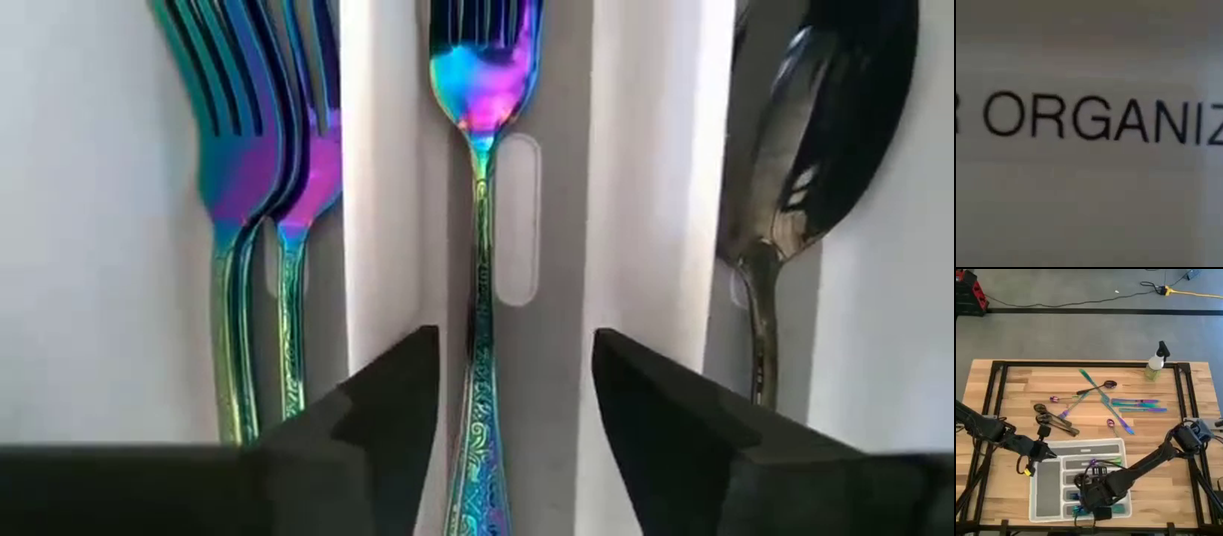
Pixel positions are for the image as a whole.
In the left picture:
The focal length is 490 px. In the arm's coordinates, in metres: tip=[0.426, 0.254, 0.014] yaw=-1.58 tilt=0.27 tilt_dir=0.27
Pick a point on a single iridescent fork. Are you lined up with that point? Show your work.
Single iridescent fork: pixel (481, 224)
Spot straight below the gripper: (522, 337)
Error right in the image ≈ -0.009 m
Error up in the image ≈ 0.029 m
Image right, in the arm's axes = (cos(yaw), sin(yaw)) = (cos(-1.58), sin(-1.58)) = (-0.009, -1.000)
Image up, in the arm's axes = (-sin(yaw), cos(yaw)) = (1.000, -0.009)
Move = error right * image right + error up * image up = -0.009 * (-0.009, -1.000) + 0.029 * (1.000, -0.009) = (0.029, 0.009) m
Goal = tip + move = (0.426, 0.254) + (0.029, 0.009) = (0.455, 0.263) m
Length of the move = sqrt(0.029^2 + 0.009^2) = 0.030 m
Lined up (within 0.02 m)? 0.030 >= 0.02, so no
